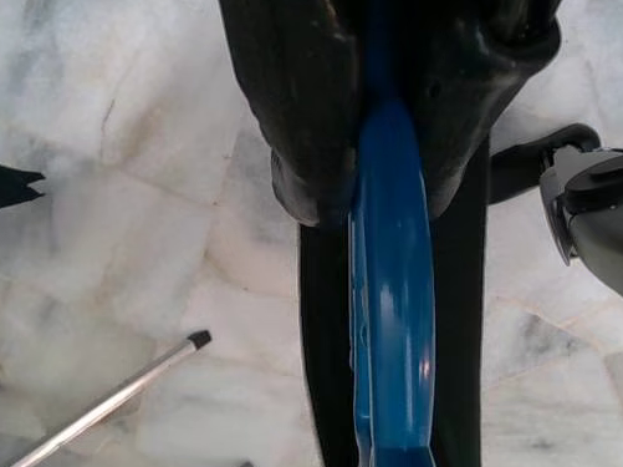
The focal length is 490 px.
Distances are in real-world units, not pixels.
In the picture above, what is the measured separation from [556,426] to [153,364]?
71.3cm

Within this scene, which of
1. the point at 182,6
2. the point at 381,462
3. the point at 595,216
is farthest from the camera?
the point at 182,6

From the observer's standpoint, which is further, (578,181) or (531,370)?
(531,370)

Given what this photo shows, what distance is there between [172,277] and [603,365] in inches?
29.56

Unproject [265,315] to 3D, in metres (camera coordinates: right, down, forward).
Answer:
(-0.080, 0.141, 0.862)

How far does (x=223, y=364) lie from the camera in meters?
0.901

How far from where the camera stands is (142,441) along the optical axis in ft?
3.184

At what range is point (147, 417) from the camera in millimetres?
954

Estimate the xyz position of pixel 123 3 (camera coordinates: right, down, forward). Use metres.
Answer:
(-0.276, -0.339, 0.744)

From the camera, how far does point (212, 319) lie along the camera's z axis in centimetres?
87.6

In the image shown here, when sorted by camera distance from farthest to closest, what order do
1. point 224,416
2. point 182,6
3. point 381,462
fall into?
1. point 224,416
2. point 182,6
3. point 381,462

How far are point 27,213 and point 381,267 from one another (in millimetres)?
945

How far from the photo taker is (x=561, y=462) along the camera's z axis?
2.856 feet

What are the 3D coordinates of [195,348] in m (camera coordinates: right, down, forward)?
(-0.202, 0.199, 0.870)

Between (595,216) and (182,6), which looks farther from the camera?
(182,6)

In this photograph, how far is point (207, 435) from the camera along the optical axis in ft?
3.117

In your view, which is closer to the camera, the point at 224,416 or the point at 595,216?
the point at 595,216

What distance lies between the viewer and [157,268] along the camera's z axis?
863 millimetres

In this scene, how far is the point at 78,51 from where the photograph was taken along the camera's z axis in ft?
2.537

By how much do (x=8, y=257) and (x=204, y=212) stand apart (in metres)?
0.380

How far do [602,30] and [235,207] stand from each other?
1.932ft

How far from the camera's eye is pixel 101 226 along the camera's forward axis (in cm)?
85.5

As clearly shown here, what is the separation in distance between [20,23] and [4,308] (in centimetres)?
49.9
